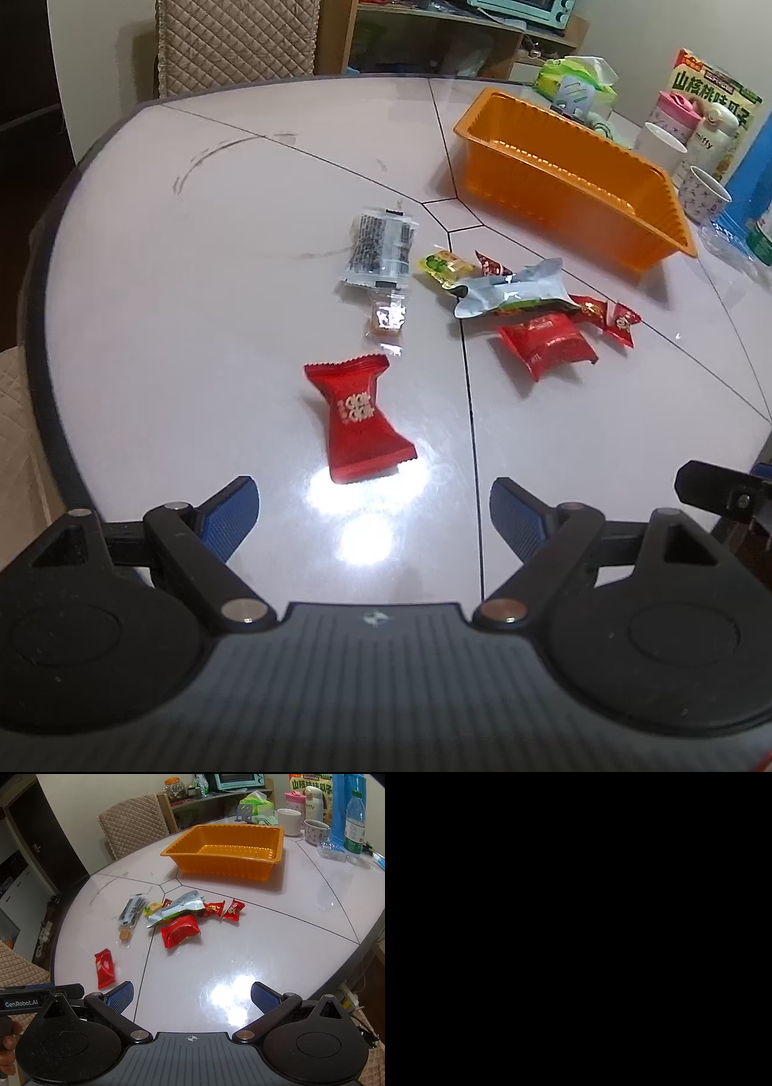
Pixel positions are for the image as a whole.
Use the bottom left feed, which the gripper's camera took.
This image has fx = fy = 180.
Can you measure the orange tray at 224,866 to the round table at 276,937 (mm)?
193 millimetres

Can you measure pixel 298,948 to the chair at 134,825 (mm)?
1239 millimetres

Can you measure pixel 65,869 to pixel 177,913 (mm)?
3031 millimetres

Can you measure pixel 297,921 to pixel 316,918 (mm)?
44 millimetres

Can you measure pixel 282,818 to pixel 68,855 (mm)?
2915 millimetres

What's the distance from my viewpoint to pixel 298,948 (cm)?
24.6 centimetres

